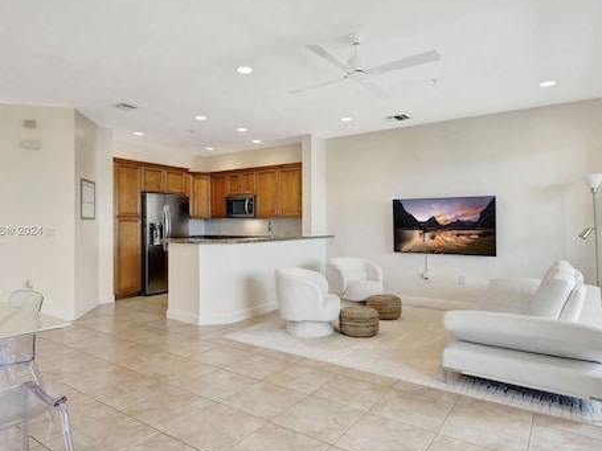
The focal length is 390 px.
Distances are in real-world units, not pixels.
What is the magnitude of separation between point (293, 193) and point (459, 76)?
3.73 metres

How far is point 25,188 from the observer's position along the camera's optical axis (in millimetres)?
4771

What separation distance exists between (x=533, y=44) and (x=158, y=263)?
6.24 metres

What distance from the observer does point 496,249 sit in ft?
17.4

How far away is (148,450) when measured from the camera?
2.15 metres

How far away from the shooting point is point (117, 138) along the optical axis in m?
6.75

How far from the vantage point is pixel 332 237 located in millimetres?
6771

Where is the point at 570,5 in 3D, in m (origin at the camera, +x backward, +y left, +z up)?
(-2.71, -1.85, 1.51)

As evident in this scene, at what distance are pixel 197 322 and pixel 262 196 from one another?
10.6 feet

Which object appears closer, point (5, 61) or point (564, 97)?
point (5, 61)

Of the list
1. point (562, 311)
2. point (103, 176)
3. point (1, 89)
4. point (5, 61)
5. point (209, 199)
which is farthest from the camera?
point (209, 199)

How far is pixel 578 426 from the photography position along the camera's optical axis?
2.39 meters

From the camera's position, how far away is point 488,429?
93.1 inches

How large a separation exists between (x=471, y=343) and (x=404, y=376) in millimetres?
606

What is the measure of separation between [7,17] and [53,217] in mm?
2776

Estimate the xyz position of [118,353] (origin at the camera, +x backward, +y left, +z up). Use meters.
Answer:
(-3.73, 1.79, -1.26)

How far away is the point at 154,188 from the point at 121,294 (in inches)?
77.6

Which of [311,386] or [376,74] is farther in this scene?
[376,74]

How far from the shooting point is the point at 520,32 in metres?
3.08

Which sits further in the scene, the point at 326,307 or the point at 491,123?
the point at 491,123

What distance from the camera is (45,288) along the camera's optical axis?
4.86m

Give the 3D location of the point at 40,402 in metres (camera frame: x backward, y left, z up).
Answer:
(-1.79, 1.23, -0.83)

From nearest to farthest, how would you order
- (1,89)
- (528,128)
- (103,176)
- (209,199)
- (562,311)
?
(562,311) → (1,89) → (528,128) → (103,176) → (209,199)
